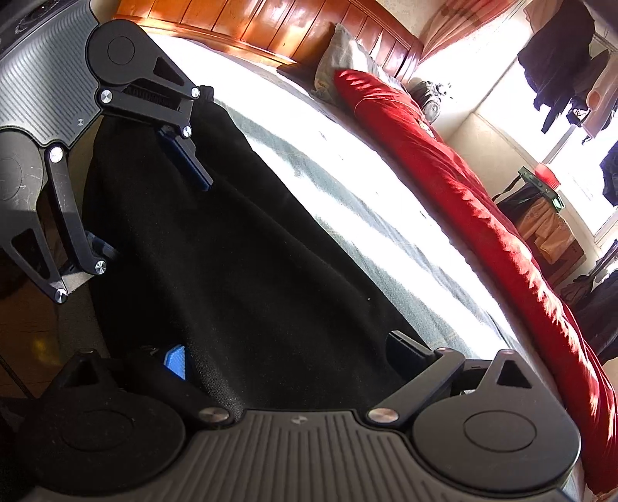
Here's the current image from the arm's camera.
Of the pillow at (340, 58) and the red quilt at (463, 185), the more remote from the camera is the pillow.
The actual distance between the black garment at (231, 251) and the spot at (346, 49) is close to 47 inches.
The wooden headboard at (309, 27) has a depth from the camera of 35 inches.
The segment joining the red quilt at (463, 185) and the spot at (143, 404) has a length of 35 inches.
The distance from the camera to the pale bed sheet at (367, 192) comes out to 19 inches.
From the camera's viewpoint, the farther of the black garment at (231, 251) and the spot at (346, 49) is the spot at (346, 49).
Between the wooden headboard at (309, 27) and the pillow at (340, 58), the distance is 8 inches.
